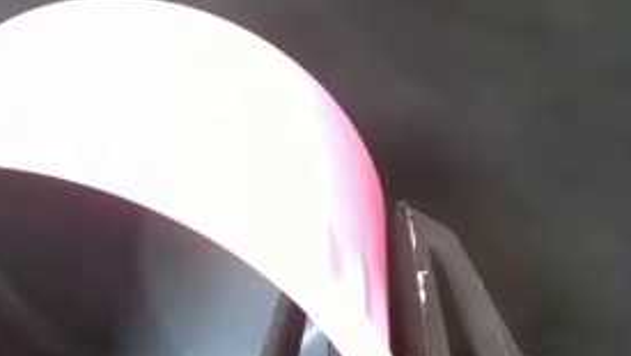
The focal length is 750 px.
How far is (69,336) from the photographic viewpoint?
0.383 feet

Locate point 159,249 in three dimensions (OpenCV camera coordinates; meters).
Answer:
(-0.025, 0.012, 0.119)

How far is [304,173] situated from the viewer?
7.3 centimetres

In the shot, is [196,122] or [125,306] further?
[125,306]

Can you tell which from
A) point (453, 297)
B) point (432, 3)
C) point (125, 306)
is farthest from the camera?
point (432, 3)

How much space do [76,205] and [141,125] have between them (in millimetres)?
56

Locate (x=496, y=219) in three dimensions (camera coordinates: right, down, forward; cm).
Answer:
(4.2, 1.0, 17.3)

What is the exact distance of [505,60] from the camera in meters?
0.16

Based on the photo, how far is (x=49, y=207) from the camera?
113 millimetres

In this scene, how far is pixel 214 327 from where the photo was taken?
12.1 cm

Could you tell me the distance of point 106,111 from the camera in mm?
65

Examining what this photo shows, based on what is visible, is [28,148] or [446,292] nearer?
[28,148]

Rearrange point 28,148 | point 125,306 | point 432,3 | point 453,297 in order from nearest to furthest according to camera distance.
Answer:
point 28,148, point 453,297, point 125,306, point 432,3

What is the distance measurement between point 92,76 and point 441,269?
0.04 m

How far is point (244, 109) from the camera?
7.6cm

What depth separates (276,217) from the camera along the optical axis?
0.204 feet

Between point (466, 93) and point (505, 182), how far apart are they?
0.073 ft

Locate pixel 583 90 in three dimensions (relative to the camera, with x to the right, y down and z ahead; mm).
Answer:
(57, -18, 161)

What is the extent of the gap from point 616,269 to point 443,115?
0.05m

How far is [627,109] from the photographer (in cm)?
16.0

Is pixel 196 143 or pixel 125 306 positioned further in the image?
pixel 125 306

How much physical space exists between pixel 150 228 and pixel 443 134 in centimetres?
7.8

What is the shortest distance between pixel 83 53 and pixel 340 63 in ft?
0.33
